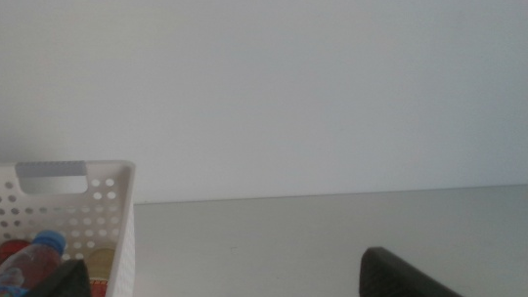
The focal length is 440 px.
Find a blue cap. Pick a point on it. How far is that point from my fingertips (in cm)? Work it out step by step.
Where the fingertips would meet: at (230, 288), depth ≈ 11.9 cm
Blue cap: at (49, 236), depth ≈ 46.8 cm
Forward = object depth − fingertip depth = 46.8 − 11.9 = 34.9 cm
Right of the fingertips ≈ -17.9 cm
Down from the fingertips ≈ 3.7 cm
Distance = √(forward² + right² + down²) = √(34.9² + (-17.9)² + 3.7²) = 39.4 cm
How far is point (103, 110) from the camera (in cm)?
59.8
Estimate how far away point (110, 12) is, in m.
0.535
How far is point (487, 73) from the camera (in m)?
0.623
